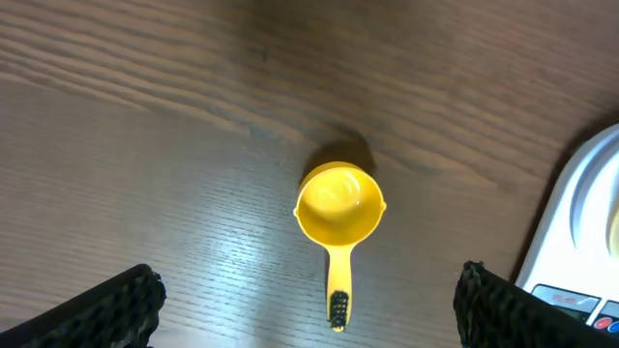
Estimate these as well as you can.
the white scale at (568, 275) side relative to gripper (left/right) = right
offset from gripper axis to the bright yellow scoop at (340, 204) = right by 0.024 m, down by 0.064 m
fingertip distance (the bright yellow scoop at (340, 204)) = 0.166 m
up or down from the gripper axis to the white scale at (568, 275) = down
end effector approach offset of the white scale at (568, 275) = 0.134 m
